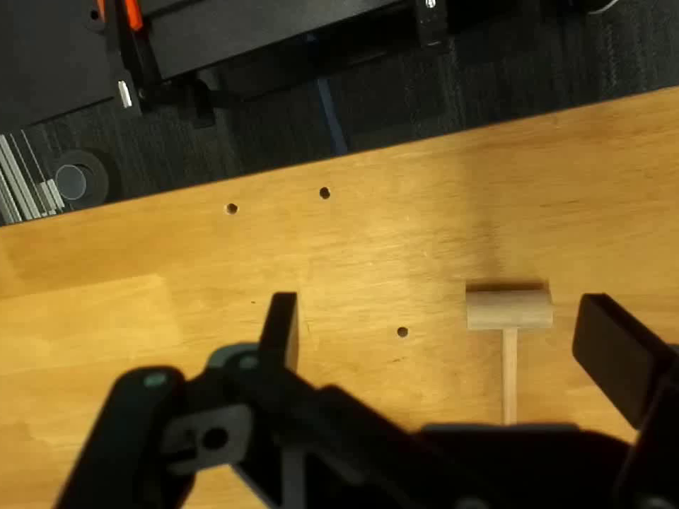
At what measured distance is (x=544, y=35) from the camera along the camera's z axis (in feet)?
3.374

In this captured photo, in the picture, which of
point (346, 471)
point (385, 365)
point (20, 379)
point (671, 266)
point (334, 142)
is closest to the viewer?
point (346, 471)

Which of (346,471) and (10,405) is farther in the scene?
(10,405)

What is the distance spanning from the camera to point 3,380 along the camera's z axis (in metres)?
0.520

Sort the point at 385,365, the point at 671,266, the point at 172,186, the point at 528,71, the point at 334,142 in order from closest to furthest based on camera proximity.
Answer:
the point at 671,266, the point at 385,365, the point at 528,71, the point at 334,142, the point at 172,186

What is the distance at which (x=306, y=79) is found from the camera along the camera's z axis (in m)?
1.126

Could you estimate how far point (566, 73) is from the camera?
1038mm

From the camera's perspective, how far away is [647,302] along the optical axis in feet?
1.279

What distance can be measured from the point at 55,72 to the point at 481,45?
0.858 metres

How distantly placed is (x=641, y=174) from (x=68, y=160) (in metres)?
1.280

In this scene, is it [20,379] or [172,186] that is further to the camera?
[172,186]

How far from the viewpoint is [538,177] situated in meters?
0.379

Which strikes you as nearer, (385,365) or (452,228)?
(452,228)

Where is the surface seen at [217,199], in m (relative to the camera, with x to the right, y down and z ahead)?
(-0.100, -0.045, 0.428)

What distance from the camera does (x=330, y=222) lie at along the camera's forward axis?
1.367ft

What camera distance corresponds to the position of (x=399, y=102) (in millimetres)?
1113

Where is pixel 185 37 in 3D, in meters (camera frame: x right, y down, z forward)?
(-0.122, -0.172, 0.413)

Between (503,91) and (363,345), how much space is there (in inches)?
32.16

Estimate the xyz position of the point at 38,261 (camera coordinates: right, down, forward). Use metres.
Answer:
(-0.273, 0.007, 0.475)

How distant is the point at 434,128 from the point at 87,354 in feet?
2.773

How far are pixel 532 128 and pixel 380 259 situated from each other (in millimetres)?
149

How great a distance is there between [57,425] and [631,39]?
3.727ft

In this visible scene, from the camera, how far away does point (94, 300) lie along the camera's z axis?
0.475 metres
